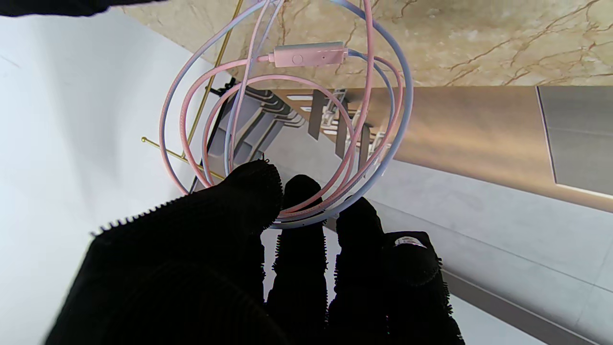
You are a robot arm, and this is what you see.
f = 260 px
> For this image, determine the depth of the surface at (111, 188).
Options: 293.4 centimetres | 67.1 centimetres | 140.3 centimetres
140.3 centimetres
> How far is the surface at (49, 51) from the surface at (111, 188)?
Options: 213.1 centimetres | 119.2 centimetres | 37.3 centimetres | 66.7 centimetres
66.7 centimetres
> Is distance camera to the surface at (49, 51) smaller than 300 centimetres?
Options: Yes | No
Yes
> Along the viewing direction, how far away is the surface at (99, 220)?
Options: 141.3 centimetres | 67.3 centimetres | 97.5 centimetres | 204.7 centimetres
141.3 centimetres
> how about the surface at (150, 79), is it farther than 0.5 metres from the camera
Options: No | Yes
Yes
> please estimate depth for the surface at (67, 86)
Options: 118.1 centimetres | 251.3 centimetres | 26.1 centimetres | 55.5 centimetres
118.1 centimetres
